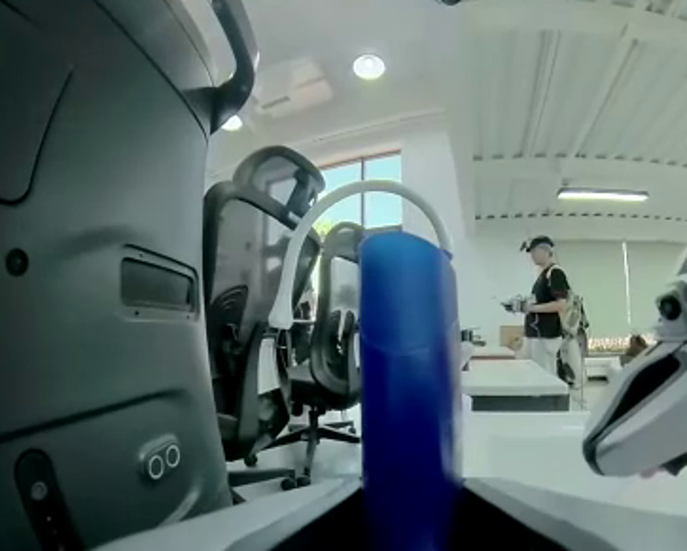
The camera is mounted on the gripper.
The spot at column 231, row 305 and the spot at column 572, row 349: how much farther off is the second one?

About 95.9 cm

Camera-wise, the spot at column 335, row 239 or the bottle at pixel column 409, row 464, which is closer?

The bottle at pixel column 409, row 464

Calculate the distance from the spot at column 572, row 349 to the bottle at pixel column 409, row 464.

About 243.8 cm

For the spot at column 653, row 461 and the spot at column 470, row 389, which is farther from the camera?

The spot at column 470, row 389

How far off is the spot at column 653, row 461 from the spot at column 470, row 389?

About 80.0 cm

